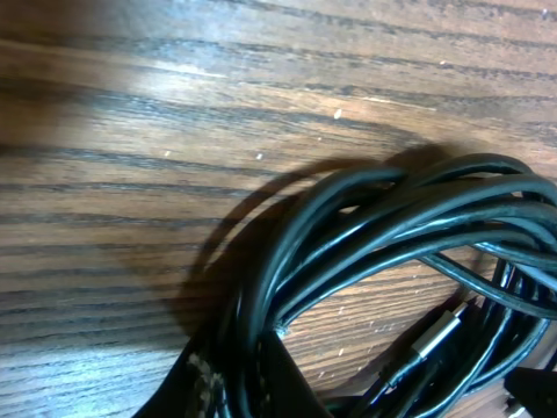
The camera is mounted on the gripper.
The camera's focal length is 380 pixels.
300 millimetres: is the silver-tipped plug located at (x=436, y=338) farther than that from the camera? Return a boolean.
false

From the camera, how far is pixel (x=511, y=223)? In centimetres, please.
11.9 centimetres.

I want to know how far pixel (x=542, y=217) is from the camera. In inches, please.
That's 4.7 inches.

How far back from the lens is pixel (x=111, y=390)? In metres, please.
It's roughly 0.089 metres from the lens.

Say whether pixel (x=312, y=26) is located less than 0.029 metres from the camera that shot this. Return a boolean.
false

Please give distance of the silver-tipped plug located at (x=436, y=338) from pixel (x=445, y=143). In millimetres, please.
Roughly 87 millimetres.

